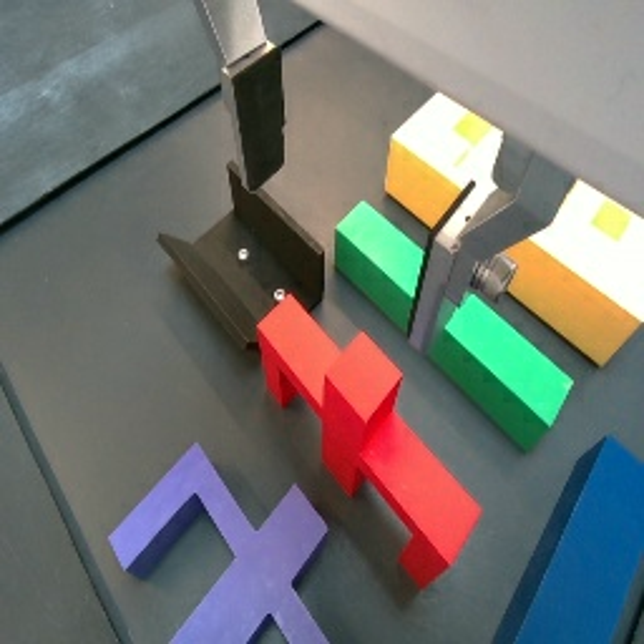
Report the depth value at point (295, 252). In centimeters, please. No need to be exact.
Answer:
Depth: 34 centimeters.
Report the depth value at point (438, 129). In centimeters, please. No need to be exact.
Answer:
Depth: 37 centimeters.
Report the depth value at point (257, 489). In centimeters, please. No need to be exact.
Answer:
Depth: 28 centimeters.
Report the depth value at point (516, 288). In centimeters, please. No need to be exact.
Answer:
Depth: 35 centimeters.
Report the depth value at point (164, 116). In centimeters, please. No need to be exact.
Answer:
Depth: 45 centimeters.
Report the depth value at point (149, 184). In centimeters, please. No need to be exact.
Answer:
Depth: 42 centimeters.
